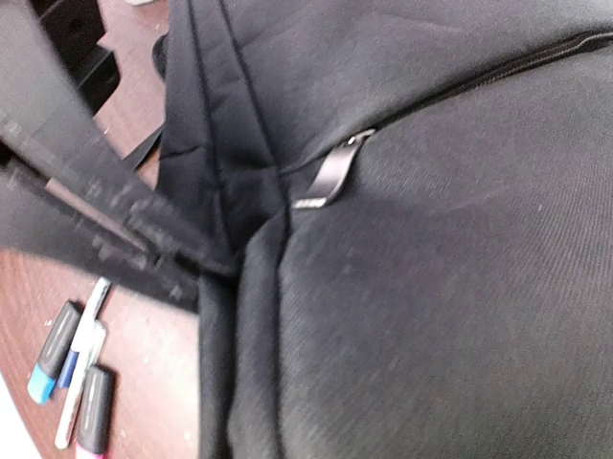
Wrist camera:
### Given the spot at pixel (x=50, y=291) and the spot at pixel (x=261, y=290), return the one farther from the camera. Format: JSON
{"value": "spot at pixel (x=50, y=291)"}

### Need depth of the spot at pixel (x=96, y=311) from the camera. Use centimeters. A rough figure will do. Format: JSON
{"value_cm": 21}

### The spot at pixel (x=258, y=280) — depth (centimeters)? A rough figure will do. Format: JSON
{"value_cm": 6}

